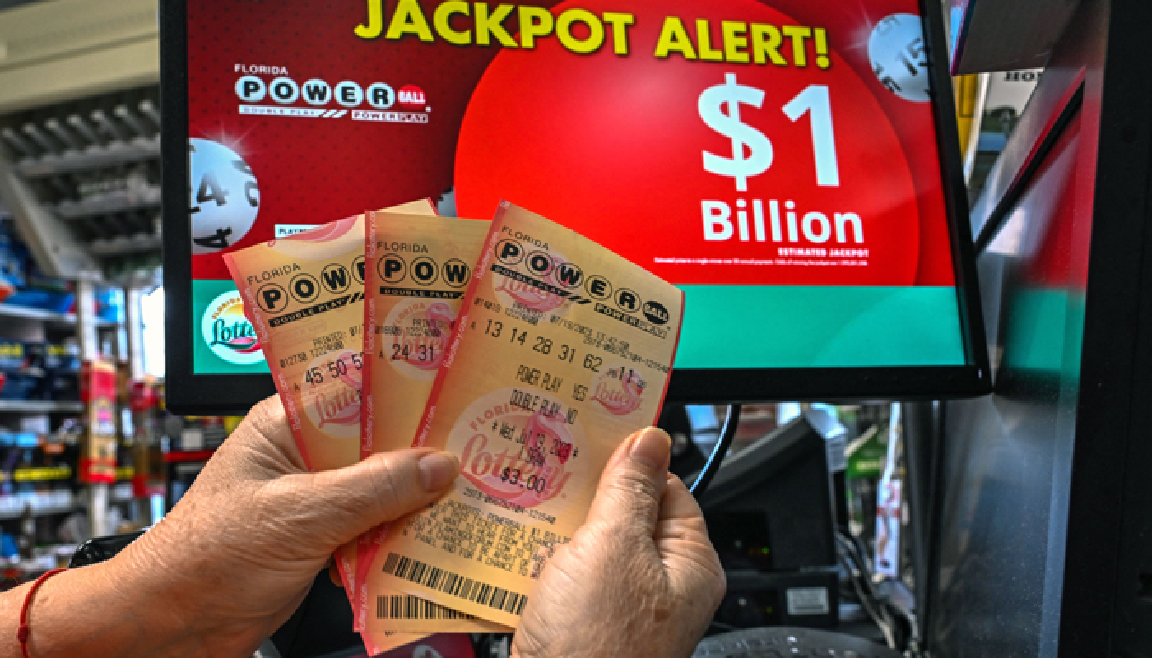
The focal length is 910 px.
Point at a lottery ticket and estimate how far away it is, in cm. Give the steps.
Position in the image: (530, 410)
Edge pixels: (448, 604), (599, 245)
Apparent size = √((599 − 448)² + (604 − 245)²) = 389 px
Actual size ≈ 14.8 cm
Depth = focal length × actual size / apparent size = 910 × 14.8 / 389 = 34.6 cm
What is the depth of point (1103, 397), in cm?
35.6
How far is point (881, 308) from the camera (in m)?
0.477
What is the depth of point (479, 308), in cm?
34.5
